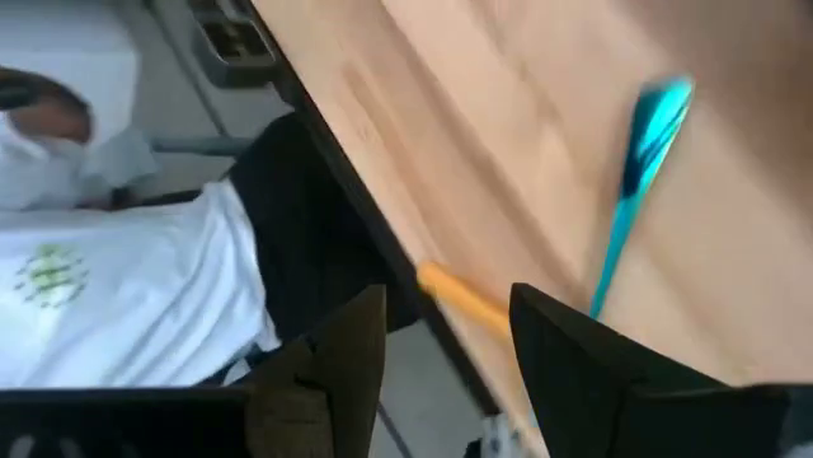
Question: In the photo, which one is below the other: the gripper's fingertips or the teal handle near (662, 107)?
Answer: the gripper's fingertips

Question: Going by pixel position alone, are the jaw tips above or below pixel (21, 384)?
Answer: above

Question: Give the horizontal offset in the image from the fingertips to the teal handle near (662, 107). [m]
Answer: right: 0.091

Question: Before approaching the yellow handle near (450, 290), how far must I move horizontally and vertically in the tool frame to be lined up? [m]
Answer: right: 0.012; down: 0.074

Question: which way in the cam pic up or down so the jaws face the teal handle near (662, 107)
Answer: up

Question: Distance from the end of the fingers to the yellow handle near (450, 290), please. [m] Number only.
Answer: 0.159

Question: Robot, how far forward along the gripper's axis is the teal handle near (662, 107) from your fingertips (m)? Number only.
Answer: 0.080

